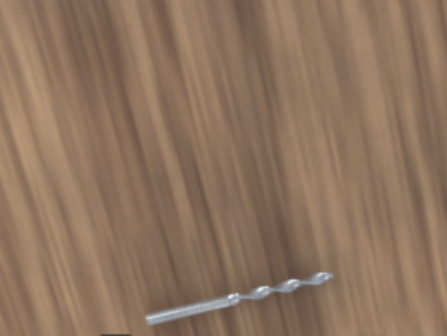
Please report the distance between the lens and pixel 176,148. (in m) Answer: 0.142 m
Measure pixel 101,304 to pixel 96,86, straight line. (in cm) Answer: 7.1 cm
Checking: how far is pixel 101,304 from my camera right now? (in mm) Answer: 145 mm
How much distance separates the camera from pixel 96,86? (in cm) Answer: 14.3 cm
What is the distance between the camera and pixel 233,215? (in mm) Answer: 142 mm
